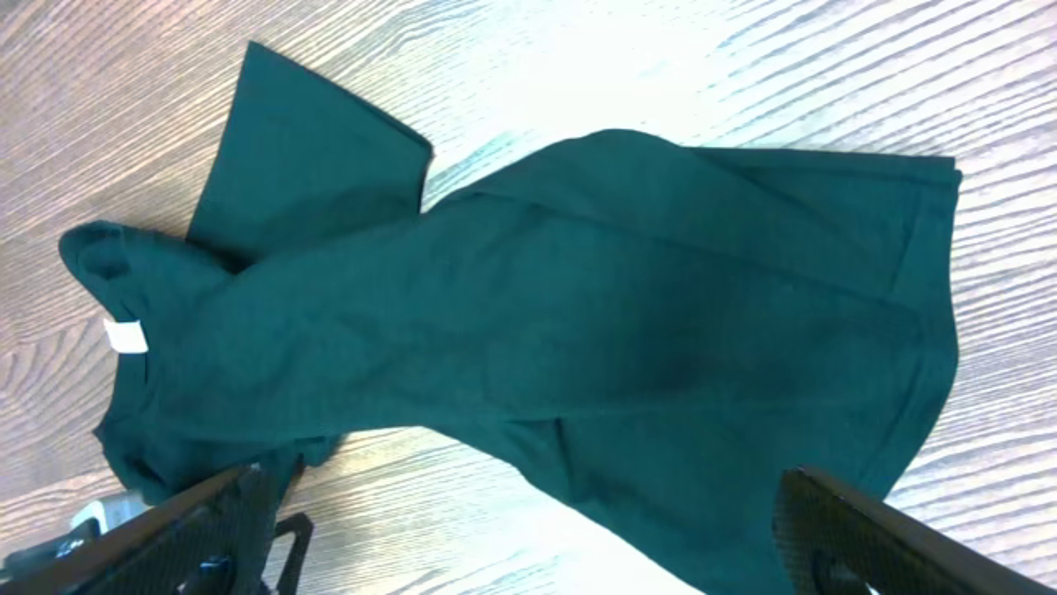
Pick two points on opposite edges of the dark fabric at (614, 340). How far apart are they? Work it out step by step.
Actual size ≈ 60.8 cm
Opposite edges: (61, 249), (946, 395)
Size in the image = √((946 - 61)² + (395 - 249)²) = 897 px
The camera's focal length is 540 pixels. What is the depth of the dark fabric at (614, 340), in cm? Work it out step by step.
Distance = focal length · actual size / size in the image = 540 · 60.8 / 897 = 36.6 cm
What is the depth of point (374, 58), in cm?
36.9
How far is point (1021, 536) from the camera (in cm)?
32.0
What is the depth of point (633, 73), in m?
0.334
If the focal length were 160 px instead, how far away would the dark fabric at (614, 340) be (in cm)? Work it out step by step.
Distance = focal length · actual size / size in the image = 160 · 60.8 / 897 = 10.8 cm
